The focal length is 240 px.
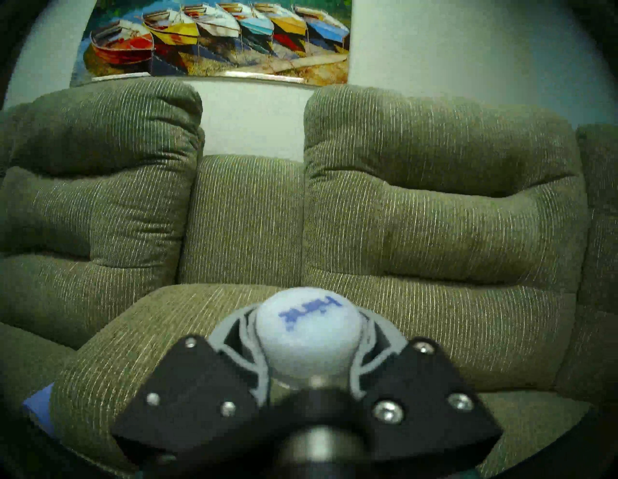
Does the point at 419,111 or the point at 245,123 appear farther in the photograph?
the point at 245,123

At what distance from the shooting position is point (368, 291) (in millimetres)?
472

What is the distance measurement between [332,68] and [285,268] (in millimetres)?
797

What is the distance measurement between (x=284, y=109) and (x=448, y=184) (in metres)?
0.653

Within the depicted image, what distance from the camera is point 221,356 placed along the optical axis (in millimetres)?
73

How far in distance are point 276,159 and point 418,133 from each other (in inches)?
15.09

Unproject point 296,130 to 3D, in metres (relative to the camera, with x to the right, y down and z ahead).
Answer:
(-0.036, -0.403, 0.882)

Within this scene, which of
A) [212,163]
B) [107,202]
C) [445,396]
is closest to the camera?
[445,396]

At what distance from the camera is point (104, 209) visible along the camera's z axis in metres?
0.431

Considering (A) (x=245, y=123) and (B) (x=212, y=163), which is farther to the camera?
(A) (x=245, y=123)

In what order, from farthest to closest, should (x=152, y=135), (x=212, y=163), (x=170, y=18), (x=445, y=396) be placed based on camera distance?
(x=170, y=18) → (x=212, y=163) → (x=152, y=135) → (x=445, y=396)

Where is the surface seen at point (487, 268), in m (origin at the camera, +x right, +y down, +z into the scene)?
(0.361, 0.067, 0.425)

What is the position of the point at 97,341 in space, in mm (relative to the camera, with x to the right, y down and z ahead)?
(-242, 125, 226)

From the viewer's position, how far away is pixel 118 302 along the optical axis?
15.97 inches

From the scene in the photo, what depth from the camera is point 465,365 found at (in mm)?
380

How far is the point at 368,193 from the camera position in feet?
1.602

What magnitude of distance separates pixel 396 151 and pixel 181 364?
1.775ft

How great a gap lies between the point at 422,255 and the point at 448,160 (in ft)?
0.708

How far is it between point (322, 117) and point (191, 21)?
2.547 ft

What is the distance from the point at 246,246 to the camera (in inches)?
22.35

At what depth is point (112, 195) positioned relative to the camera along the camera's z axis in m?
0.444

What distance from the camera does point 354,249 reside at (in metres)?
0.480

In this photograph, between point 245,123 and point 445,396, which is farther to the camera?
point 245,123
